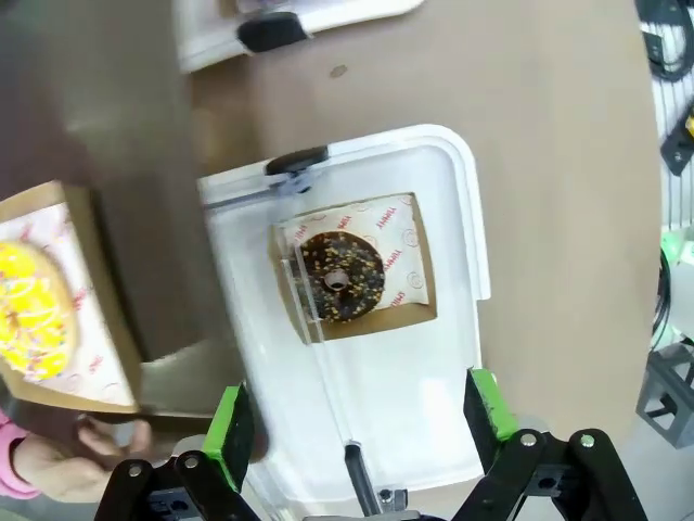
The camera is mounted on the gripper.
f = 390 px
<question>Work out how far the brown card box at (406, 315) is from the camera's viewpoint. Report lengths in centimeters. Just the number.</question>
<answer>39.2</answer>
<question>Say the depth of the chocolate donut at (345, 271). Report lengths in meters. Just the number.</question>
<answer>0.368</answer>
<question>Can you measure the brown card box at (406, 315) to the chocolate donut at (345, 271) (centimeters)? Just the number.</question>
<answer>7.9</answer>
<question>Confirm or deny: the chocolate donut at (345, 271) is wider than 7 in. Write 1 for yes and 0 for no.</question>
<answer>0</answer>
